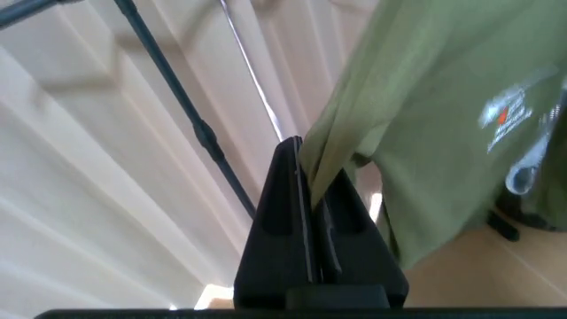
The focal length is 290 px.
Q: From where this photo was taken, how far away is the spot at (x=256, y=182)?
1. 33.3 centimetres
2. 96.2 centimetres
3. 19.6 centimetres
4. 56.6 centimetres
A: 2.
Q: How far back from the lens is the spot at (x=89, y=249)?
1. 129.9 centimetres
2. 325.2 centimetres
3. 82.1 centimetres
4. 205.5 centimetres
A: 3.
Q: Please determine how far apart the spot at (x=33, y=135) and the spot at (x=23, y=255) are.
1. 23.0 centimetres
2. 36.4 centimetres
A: 2.
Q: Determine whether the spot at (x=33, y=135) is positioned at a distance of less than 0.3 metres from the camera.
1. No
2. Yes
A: 1.
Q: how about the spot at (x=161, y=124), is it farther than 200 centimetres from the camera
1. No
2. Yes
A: 1.
